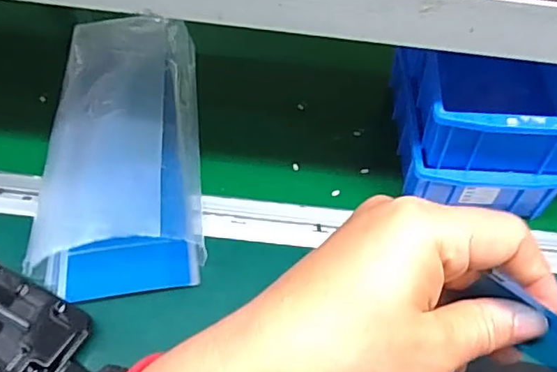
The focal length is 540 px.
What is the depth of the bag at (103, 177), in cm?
45.4
